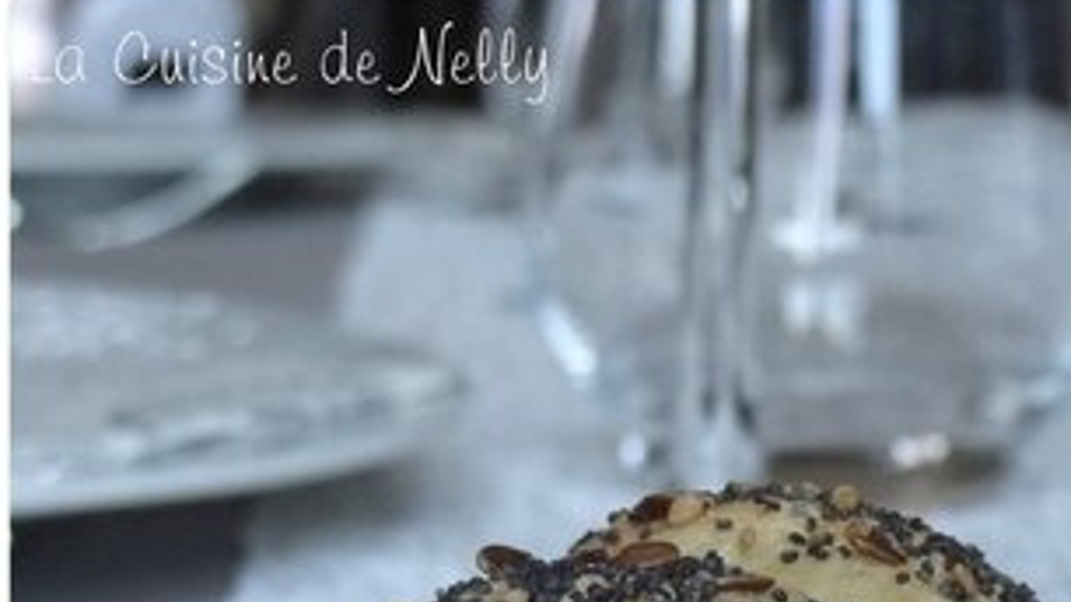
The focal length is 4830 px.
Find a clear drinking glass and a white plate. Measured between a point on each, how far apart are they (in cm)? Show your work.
Clear drinking glass: at (827, 218), depth ≈ 87.3 cm
White plate: at (197, 400), depth ≈ 75.0 cm
Offset in the image plane ≈ 10.4 cm
Depth offset = 87.3 − 75.0 = 12.3 cm
Distance = √(offset in the image plane² + depth offset²) = √(10.4² + 12.3²) = 16.1 cm
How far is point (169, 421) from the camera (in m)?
0.732
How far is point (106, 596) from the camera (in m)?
0.725
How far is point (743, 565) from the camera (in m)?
0.544
